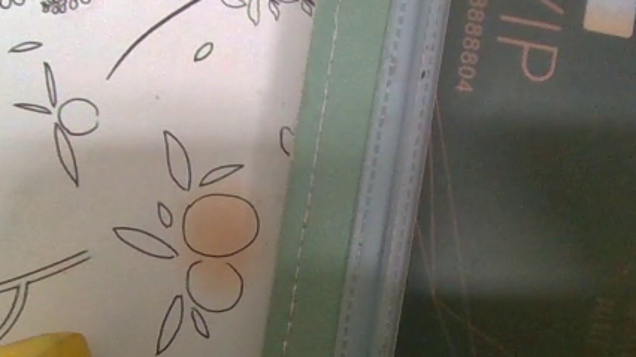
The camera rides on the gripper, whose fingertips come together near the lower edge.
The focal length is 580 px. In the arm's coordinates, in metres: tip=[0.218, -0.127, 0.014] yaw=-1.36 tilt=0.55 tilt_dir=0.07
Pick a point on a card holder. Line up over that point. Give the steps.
Card holder: pixel (311, 233)
Spot straight below the gripper: (379, 355)
Gap right in the image ≈ -0.011 m
Gap up in the image ≈ 0.021 m
Image right, in the arm's axes = (cos(yaw), sin(yaw)) = (cos(-1.36), sin(-1.36)) = (0.209, -0.978)
Image up, in the arm's axes = (-sin(yaw), cos(yaw)) = (0.978, 0.209)
Move = gap right · image right + gap up · image up = -0.011 · (0.209, -0.978) + 0.021 · (0.978, 0.209) = (0.018, 0.015) m
New position = tip + move = (0.218, -0.127) + (0.018, 0.015) = (0.236, -0.112) m
Length of the move = √(0.018² + 0.015²) = 0.023 m
Lined up already (within 0.02 m)? 0.023 ≥ 0.02, so no
